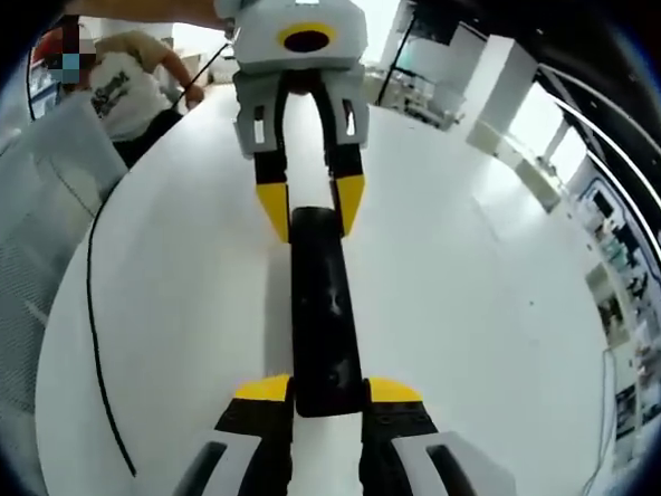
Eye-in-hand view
Looking through the camera, the point at (509, 144) is about 89.4 inches away.
Relative to the point at (325, 116), the point at (504, 350) is further back by 1.9 inches.
The vector from the point at (201, 198) to the point at (183, 326) has a length of 5.7 inches.
